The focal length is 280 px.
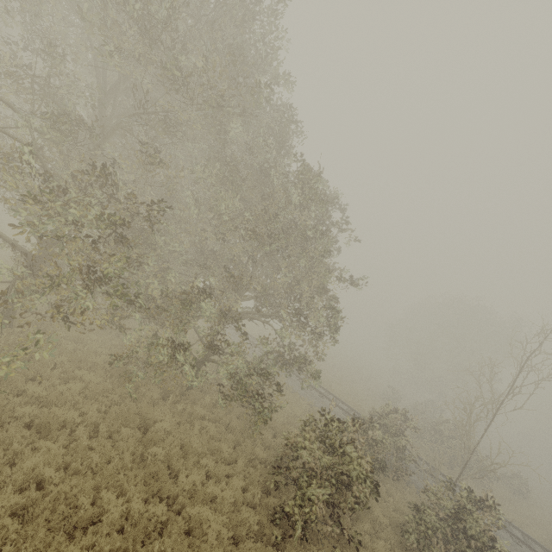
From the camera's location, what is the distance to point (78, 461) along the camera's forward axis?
7223mm

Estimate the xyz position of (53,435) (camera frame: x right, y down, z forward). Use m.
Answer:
(-6.16, 4.42, 7.63)

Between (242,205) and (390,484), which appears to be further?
(390,484)

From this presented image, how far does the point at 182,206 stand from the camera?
1010cm

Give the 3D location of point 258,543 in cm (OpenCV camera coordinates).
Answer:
(-48, 733, 755)

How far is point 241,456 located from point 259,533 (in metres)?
2.84

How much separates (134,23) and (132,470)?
12120 mm

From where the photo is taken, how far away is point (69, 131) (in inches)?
321

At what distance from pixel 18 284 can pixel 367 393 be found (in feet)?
101

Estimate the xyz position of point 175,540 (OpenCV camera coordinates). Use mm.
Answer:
(-2419, 6364, 6645)

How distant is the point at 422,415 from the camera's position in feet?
91.7

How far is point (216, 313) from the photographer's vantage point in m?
11.5

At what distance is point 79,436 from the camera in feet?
26.4

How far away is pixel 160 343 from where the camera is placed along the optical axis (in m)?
9.46

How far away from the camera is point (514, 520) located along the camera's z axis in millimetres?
17781

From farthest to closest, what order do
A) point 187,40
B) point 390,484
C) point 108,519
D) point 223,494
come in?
point 390,484 > point 187,40 > point 223,494 > point 108,519

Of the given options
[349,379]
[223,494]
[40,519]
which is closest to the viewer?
[40,519]

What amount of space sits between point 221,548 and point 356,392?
79.3 ft

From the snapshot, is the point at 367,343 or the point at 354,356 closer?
the point at 354,356

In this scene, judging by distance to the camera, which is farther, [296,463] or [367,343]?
[367,343]
